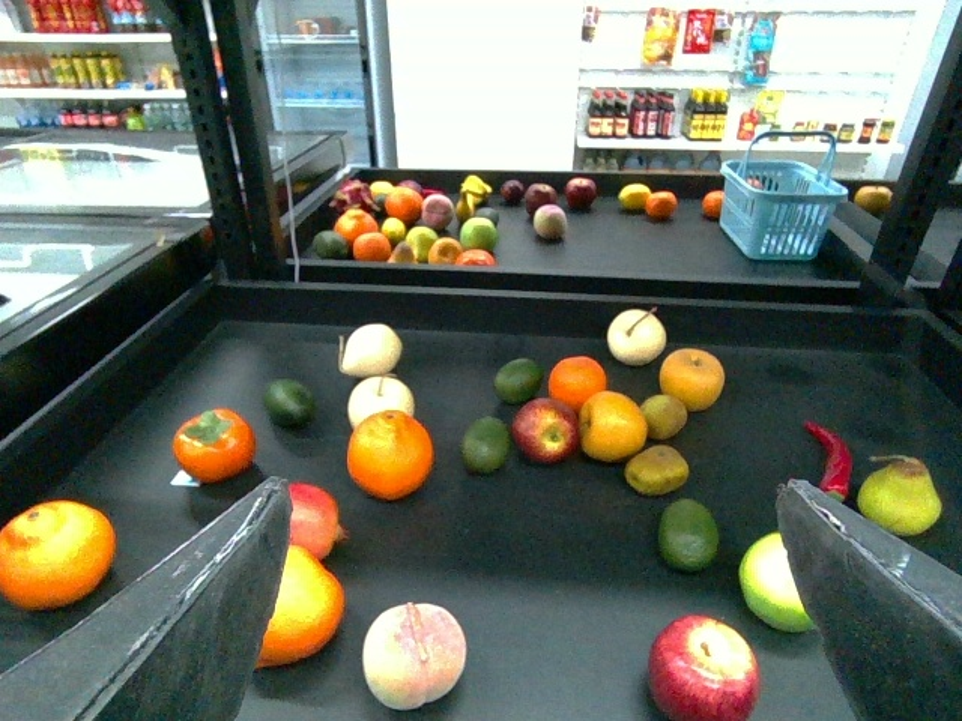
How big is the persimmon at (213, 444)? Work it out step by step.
Real span ≈ 8.5 cm
Endpoints: (200, 413), (228, 478)
Apparent span = √((228 − 200)² + (478 − 413)²) = 71 px
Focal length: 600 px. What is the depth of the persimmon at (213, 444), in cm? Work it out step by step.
Distance = focal length × real span ÷ apparent span = 600 × 8.5 ÷ 71 = 71.8 cm
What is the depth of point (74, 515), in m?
0.579
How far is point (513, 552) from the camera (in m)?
0.649
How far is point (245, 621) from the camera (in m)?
0.084
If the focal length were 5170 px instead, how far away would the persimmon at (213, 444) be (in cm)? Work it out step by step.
Distance = focal length × real span ÷ apparent span = 5170 × 8.5 ÷ 71 = 618.9 cm
